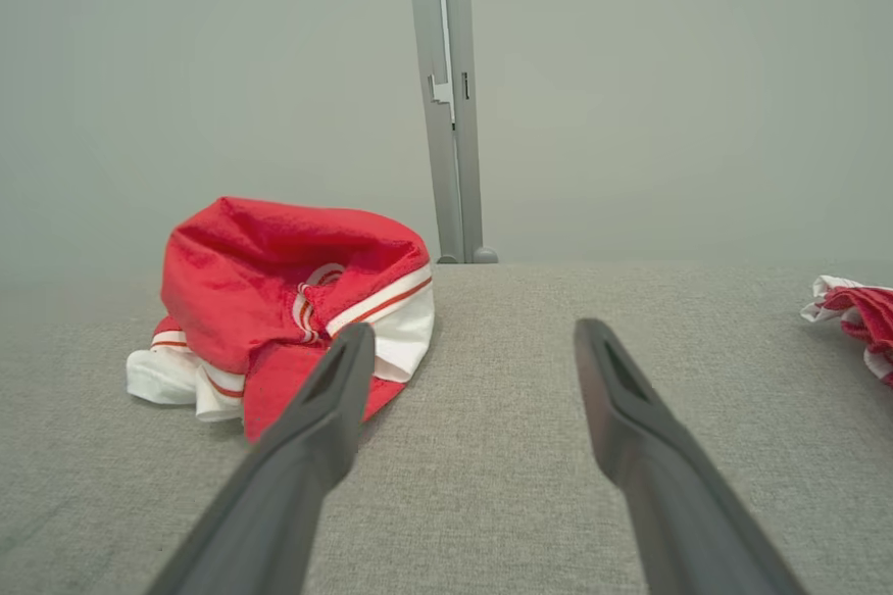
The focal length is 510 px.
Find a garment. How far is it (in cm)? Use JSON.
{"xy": [283, 289], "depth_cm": 34.1}
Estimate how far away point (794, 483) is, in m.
0.230
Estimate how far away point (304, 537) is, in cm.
7.0
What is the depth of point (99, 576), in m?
0.217
